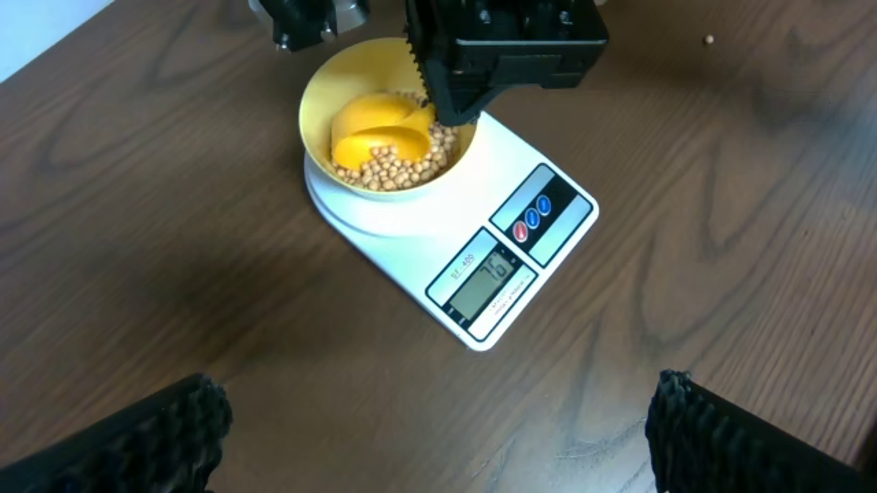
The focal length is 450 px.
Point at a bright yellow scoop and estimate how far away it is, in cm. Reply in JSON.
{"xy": [381, 121], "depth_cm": 28.2}
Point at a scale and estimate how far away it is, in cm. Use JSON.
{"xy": [470, 244], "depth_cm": 32.8}
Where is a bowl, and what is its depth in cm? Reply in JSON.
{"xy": [373, 67], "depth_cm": 32.1}
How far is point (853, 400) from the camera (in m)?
0.316
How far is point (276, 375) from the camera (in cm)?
31.5
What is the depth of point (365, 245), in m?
0.324
